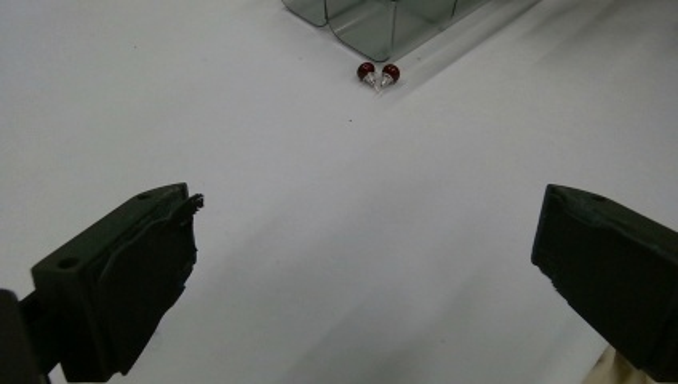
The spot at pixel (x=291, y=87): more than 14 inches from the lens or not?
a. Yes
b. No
b
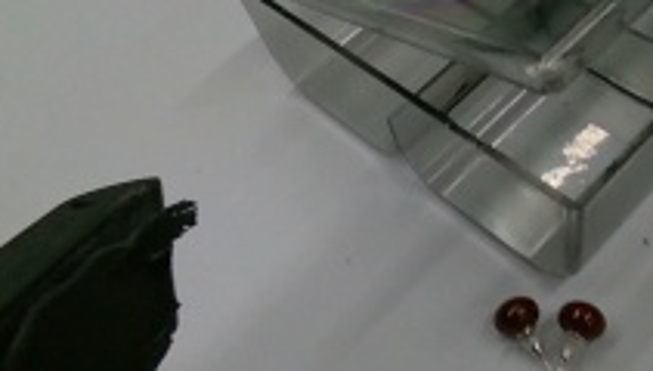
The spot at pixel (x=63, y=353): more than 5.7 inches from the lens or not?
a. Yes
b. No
b
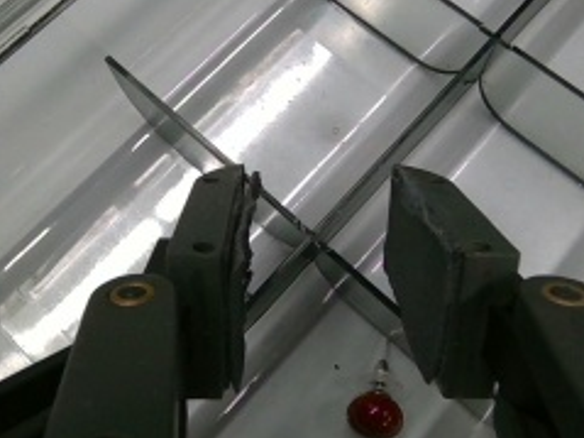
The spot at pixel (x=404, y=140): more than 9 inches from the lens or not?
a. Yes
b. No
b
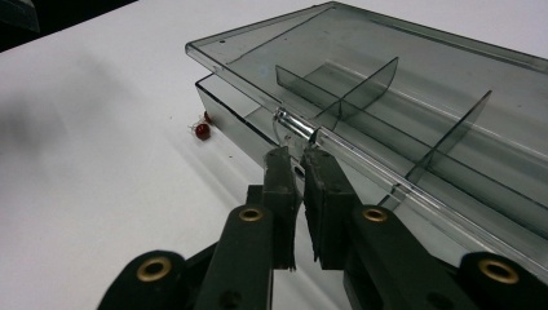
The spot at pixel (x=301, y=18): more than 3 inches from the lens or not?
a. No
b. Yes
b
